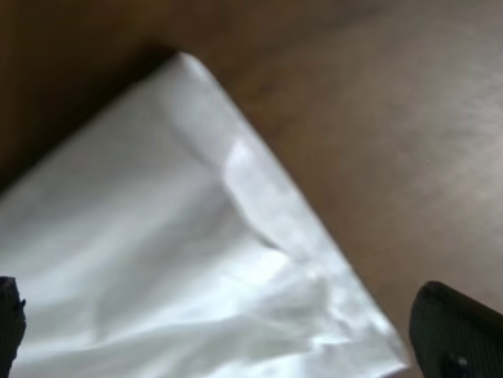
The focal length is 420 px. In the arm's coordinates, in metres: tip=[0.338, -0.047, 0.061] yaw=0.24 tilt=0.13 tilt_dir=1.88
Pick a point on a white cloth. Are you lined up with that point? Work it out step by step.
White cloth: pixel (159, 239)
Going straight down, the gripper lands at: (219, 185)
Gap right in the picture ≈ -0.024 m
Gap up in the picture ≈ -0.024 m
Picture right, in the arm's axes = (cos(yaw), sin(yaw)) = (cos(0.24), sin(0.24)) = (0.971, 0.238)
Picture up, in the arm's axes = (-sin(yaw), cos(yaw)) = (-0.238, 0.971)
Move = gap right × picture right + gap up × picture up = -0.024 × (0.971, 0.238) + (-0.024) × (-0.238, 0.971) = (-0.018, -0.029) m
New position = tip + move = (0.338, -0.047) + (-0.018, -0.029) = (0.320, -0.076) m
Length of the move = √((-0.018)² + (-0.029)²) = 0.034 m
Lined up (within 0.02 m)? 0.034 ≥ 0.02, so no
